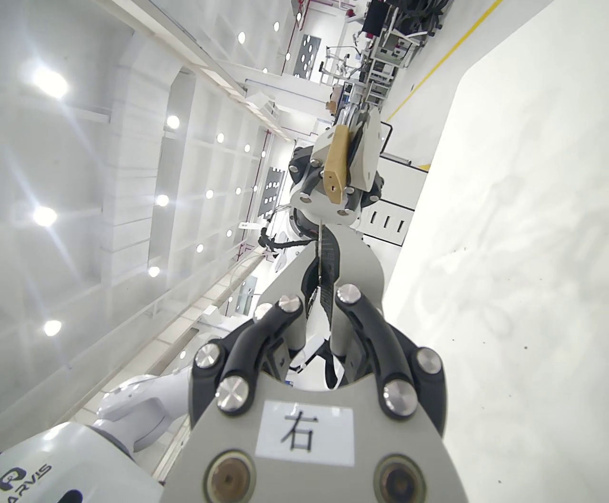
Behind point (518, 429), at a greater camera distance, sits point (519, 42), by 13 centimeters.
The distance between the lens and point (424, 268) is 42 centimeters.
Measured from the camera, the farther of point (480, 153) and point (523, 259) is point (480, 153).
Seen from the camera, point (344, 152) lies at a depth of 15 centimeters.
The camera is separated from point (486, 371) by 22 centimeters.
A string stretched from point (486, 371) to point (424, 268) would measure 21 centimeters.
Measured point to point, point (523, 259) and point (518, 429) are 16 centimeters apart.
